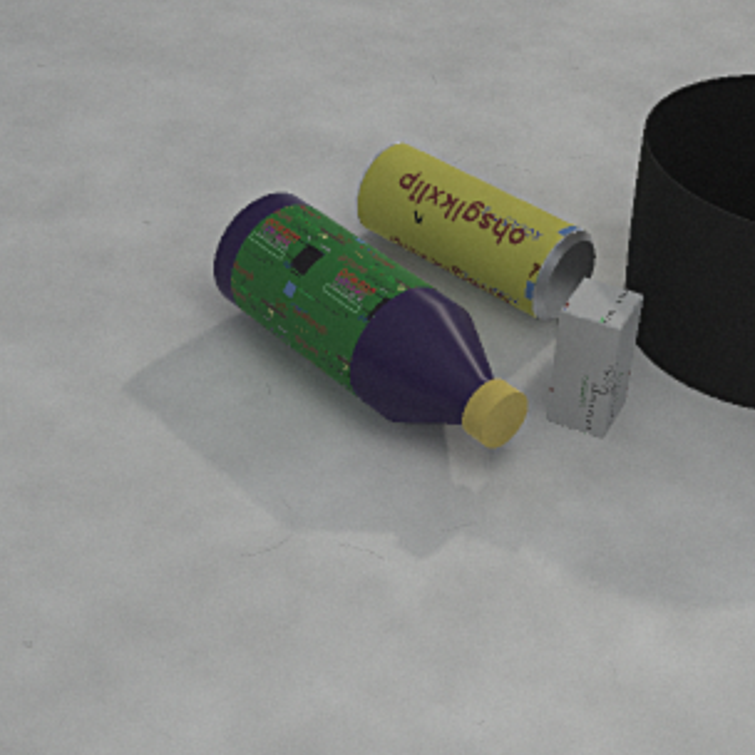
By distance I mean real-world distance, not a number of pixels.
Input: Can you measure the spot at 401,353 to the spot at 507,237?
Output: ~0.13 meters.
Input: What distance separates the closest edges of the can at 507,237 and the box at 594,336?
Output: ~0.04 meters.
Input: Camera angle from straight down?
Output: ~52 deg.
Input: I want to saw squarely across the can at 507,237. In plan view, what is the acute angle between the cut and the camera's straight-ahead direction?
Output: ~42 deg.
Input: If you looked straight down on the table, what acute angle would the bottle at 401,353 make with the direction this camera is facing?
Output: ~42 deg.
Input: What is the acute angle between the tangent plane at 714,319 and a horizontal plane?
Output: ~88 deg.
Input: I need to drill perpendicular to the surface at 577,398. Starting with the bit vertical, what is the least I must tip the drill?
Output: ~90 deg.
